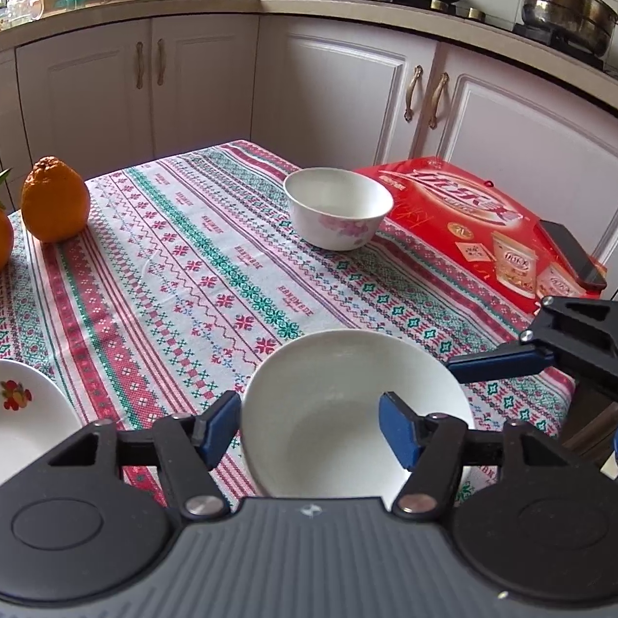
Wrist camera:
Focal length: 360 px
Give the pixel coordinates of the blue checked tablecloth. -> I can't tell, because I don't see any blue checked tablecloth.
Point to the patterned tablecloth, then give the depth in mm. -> column 199, row 288, 299 mm
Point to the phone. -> column 573, row 254
